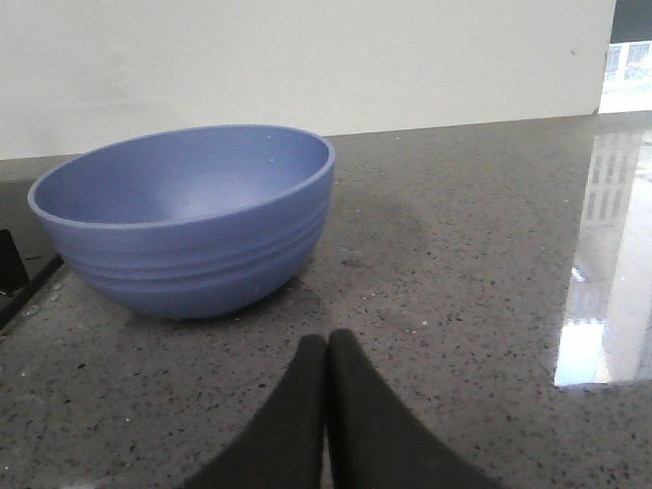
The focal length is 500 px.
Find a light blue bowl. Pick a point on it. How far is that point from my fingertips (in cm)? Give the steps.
Where the fingertips would meet: at (332, 369), depth ≈ 11.7 cm
Light blue bowl: at (188, 223), depth ≈ 18.9 cm
Forward = object depth − fingertip depth = 18.9 − 11.7 = 7.2 cm
Right of the fingertips ≈ -5.4 cm
Down from the fingertips ≈ -3.6 cm
Total distance = √(forward² + right² + down²) = √(7.2² + (-5.4)² + (-3.6)²) = 9.7 cm
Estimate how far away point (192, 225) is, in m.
0.190
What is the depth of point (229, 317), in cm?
25.9
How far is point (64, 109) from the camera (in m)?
0.551
